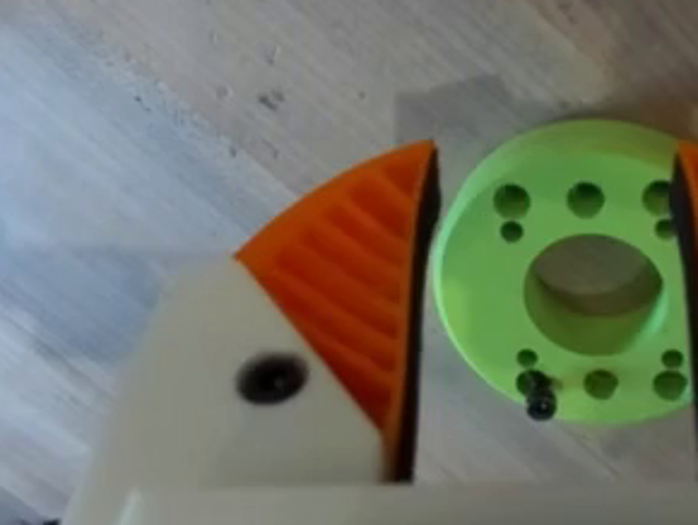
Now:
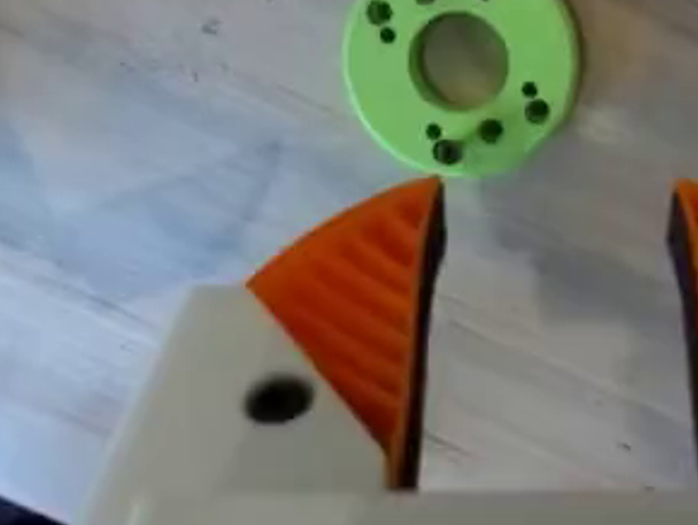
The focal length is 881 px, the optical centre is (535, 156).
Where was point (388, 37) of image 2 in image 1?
[512, 234]
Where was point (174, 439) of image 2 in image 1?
on the gripper
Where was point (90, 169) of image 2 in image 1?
[62, 204]
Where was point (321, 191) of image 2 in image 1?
hidden
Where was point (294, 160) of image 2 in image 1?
hidden
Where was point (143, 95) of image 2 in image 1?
[154, 145]
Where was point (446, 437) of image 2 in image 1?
out of view
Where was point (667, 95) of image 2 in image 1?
out of view
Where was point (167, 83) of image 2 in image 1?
[190, 143]
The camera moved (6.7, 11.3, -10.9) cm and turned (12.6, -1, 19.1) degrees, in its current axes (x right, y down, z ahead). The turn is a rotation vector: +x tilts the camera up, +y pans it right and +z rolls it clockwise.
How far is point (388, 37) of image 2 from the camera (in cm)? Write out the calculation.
Match in image 1: (512, 234)
Lens distortion: small
Without the rotation = (512, 234) rotated by (-12.6, 1, -19.1) degrees = (588, 434)
Shift in y = 434 − 37 = 397 px
Pixels from centre = 434 − 156 = 278 px
Depth = (focal length × move down − pixels from centre × move ahead) ÷ shift = (881 × 11.3 − 278 × (-10.9)) ÷ 397 = (9955.3 − (-3030.2)) ÷ 397 = 12985.5 ÷ 397 = 32.7 cm
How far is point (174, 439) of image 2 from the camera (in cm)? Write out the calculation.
Match in image 1: it moves with the camera, so can't triangulate
Depth ≈ 13.1 cm
